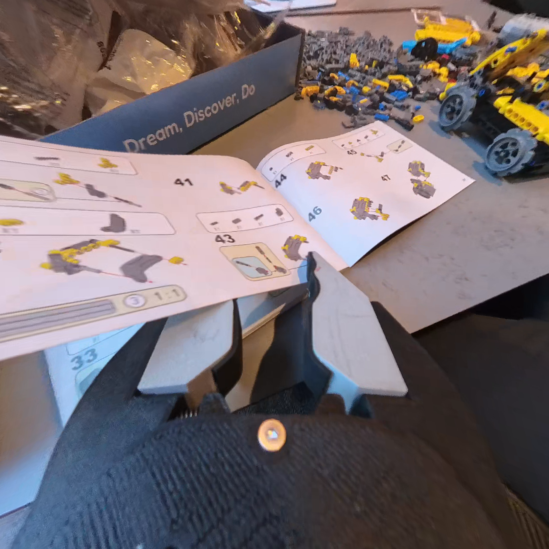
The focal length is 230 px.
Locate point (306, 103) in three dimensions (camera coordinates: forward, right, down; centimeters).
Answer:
(28.6, 3.9, -21.2)

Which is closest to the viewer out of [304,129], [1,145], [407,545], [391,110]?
[407,545]

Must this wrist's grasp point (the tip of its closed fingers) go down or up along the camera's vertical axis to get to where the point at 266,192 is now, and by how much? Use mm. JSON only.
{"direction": "up", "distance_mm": 50}

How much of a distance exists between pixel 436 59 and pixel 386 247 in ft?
1.313

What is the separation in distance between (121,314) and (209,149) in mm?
212

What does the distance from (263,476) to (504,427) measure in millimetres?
294

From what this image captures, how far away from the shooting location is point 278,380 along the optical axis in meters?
0.133

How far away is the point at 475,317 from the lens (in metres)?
0.259

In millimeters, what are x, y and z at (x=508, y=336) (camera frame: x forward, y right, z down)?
(260, 264, 70)

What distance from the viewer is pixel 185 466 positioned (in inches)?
1.78

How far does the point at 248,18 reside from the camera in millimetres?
259

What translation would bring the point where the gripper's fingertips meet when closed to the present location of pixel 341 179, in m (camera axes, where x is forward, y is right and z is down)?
(0.050, 0.059, -0.069)

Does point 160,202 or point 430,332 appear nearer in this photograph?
point 160,202

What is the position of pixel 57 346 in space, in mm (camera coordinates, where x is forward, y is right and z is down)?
(131, -123, 41)

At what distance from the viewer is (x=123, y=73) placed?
0.573ft

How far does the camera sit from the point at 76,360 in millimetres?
127

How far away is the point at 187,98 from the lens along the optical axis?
0.618 ft

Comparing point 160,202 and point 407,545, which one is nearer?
point 407,545

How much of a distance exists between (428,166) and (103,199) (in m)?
0.283

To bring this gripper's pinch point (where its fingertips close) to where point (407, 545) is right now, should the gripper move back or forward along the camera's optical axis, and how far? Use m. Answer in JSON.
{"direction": "back", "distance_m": 0.115}

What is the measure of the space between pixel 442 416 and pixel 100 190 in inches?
6.11

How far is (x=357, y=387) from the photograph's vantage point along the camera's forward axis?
6.3cm

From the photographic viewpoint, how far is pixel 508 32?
39.9 centimetres

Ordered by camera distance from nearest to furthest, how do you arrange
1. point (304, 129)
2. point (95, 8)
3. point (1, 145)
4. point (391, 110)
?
point (1, 145)
point (95, 8)
point (304, 129)
point (391, 110)

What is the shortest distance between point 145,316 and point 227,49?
30.5 centimetres

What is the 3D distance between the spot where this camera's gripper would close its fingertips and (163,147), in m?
0.142
